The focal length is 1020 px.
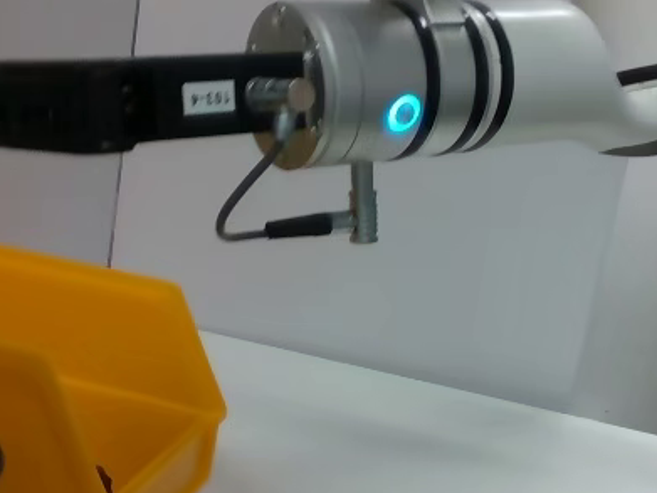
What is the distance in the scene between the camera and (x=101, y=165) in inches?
33.17

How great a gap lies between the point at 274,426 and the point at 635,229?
71.36 inches

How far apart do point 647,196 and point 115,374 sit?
197.7 cm

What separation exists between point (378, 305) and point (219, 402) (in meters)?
0.33

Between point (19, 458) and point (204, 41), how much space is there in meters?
0.49

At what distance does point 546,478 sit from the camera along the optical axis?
0.66 metres

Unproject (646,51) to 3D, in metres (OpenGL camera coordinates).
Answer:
(0.149, 0.091, -0.490)

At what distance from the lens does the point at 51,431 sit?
0.39 metres

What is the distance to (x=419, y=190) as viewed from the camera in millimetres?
808

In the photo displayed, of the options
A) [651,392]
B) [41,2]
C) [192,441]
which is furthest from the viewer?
[651,392]

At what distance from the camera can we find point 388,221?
0.82 m

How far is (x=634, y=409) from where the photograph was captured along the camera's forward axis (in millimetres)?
2367

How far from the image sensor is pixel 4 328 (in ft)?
1.72

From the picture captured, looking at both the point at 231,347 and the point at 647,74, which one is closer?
the point at 647,74

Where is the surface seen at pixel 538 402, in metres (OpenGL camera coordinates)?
(0.169, -0.126, -0.817)

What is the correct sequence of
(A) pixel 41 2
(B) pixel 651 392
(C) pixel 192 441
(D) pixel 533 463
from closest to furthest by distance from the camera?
(C) pixel 192 441
(D) pixel 533 463
(A) pixel 41 2
(B) pixel 651 392

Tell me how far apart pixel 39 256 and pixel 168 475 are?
0.14 m

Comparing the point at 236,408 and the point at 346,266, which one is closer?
the point at 236,408

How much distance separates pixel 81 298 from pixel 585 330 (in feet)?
1.42

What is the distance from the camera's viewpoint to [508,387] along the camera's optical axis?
820 millimetres

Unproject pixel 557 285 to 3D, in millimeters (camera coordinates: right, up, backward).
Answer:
(178, -30, -799)

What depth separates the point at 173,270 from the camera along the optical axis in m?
0.86
